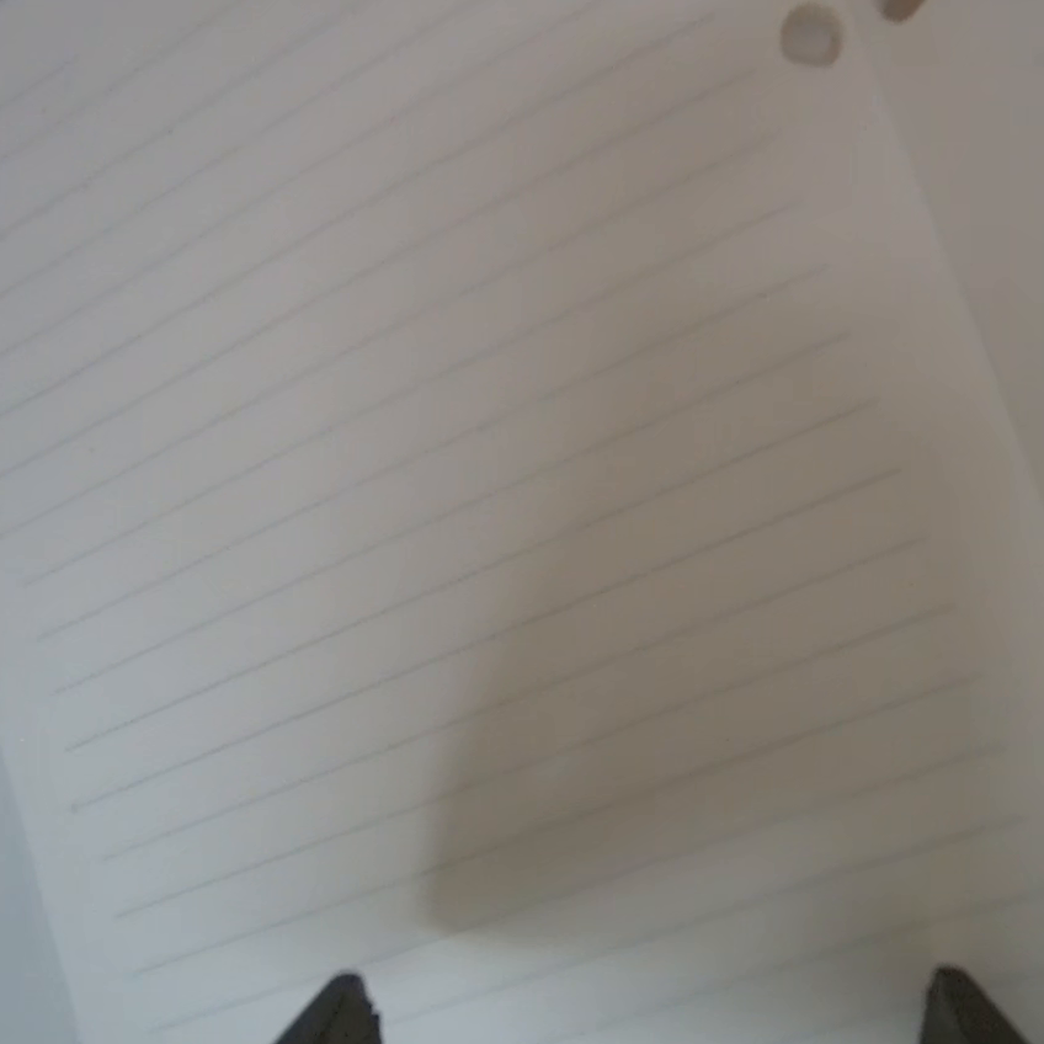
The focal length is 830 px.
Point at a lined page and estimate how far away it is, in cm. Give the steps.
Location: (530, 617)
Edges: (6, 742), (1022, 465)
Apparent size = √((1022 - 6)² + (742 - 465)²) = 1053 px
Actual size ≈ 14.7 cm
Distance = focal length · actual size / apparent size = 830 · 14.7 / 1053 = 11.6 cm
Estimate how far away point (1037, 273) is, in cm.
9.7
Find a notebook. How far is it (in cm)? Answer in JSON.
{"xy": [841, 411], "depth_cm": 10.1}
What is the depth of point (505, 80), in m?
0.110
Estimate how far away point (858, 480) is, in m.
0.101
